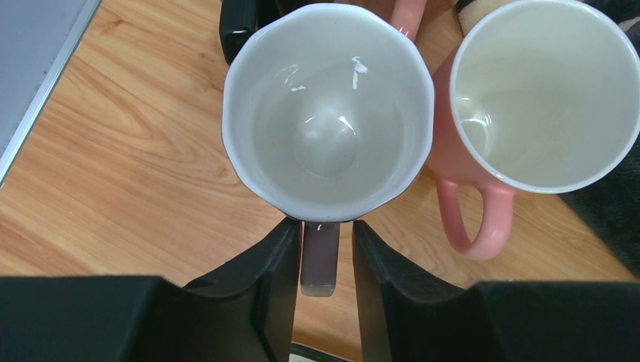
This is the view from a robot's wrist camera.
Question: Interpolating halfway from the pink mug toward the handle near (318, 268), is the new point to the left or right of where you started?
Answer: left

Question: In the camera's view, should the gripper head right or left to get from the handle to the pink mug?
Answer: right

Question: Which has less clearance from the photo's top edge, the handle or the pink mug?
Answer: the pink mug

